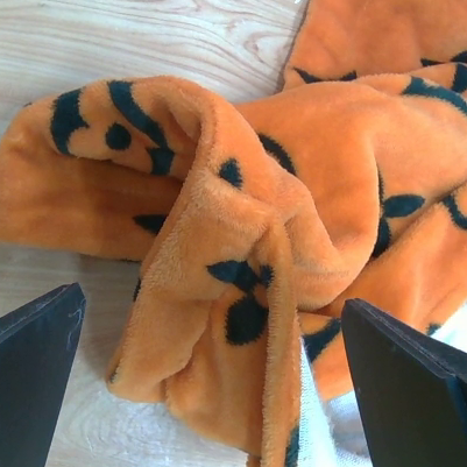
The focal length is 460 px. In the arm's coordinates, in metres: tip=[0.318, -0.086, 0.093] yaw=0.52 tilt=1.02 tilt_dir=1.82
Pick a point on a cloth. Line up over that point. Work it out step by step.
Cloth: at (411, 151)
Going straight down, the gripper lands at: (186, 300)
Error right in the picture ≈ 0.121 m
Error up in the picture ≈ 0.076 m
Picture right, in the arm's axes = (cos(yaw), sin(yaw)) = (cos(0.52), sin(0.52)) = (0.868, 0.497)
Picture up, in the arm's axes = (-sin(yaw), cos(yaw)) = (-0.497, 0.868)
Move = error right * picture right + error up * picture up = 0.121 * (0.868, 0.497) + 0.076 * (-0.497, 0.868) = (0.067, 0.126) m
Goal = tip + move = (0.318, -0.086) + (0.067, 0.126) = (0.385, 0.040) m
Length of the move = sqrt(0.067^2 + 0.126^2) = 0.143 m
Lined up before the move (within 0.02 m)? 0.143 >= 0.02, so no
